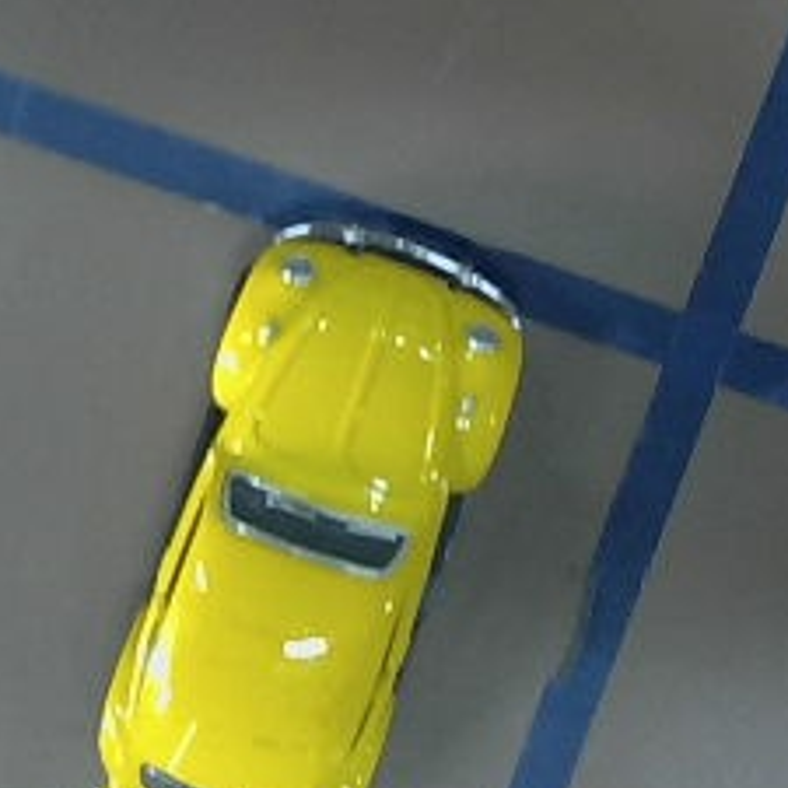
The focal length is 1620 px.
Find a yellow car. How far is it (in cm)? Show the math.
Pixel: (369, 355)
Endpoints: (182, 511), (422, 591)
Size in pixels = sqrt((422 - 182)**2 + (591 - 511)**2) = 253 px
True size ~ 4.0 cm
Distance = focal length * true size / size in pixels = 1620 * 4.0 / 253 = 25.6 cm
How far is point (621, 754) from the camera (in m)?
0.29
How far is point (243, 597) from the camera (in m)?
0.25
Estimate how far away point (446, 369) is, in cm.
25.4
